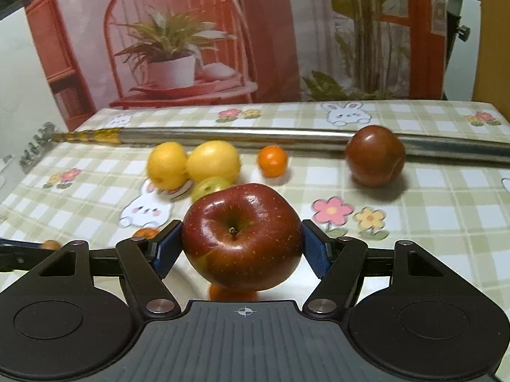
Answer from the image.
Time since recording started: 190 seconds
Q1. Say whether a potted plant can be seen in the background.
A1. Yes, there is a leafy plant in a pale pot in the background.

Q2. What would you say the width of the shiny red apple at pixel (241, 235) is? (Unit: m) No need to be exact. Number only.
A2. 0.05

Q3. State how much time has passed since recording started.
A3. 190 seconds

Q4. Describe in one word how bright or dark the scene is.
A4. Bright

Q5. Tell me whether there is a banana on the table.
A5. No, no banana is visible.

